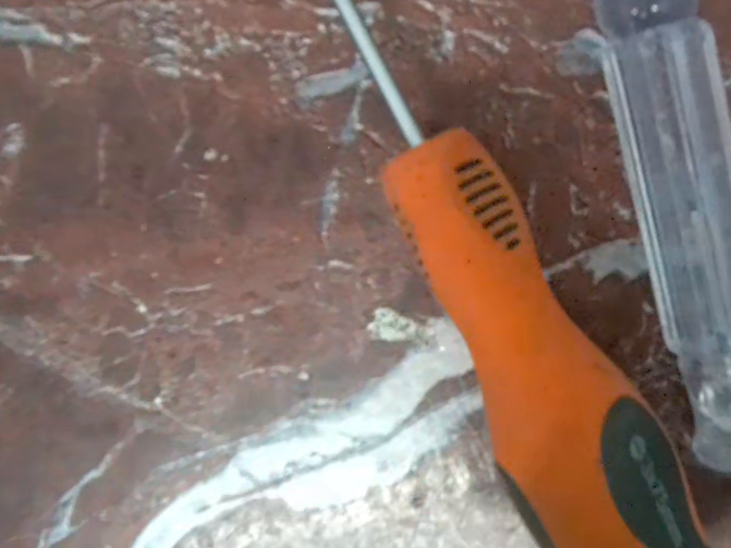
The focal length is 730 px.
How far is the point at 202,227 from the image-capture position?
0.452 feet

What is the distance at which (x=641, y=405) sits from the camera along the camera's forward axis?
107 millimetres

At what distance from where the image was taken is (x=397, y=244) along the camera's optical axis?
0.129 metres

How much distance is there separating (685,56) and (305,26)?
2.41 inches

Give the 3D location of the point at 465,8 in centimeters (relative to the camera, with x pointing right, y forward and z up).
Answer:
(1.6, 11.7, 4.0)

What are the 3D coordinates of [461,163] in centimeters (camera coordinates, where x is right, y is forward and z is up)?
(1.5, 10.8, 1.5)

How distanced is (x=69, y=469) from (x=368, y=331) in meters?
0.059

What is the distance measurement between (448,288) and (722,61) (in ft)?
0.181

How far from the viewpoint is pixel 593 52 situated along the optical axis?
11.2 centimetres

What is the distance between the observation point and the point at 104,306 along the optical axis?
0.478 ft

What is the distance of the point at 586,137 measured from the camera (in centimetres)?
11.5

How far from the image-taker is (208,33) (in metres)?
0.130

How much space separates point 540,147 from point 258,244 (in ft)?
0.164

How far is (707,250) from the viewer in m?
0.103

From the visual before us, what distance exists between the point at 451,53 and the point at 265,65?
0.030m

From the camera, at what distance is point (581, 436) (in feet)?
0.339

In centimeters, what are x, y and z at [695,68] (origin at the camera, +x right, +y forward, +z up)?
(4.7, 9.7, 2.8)
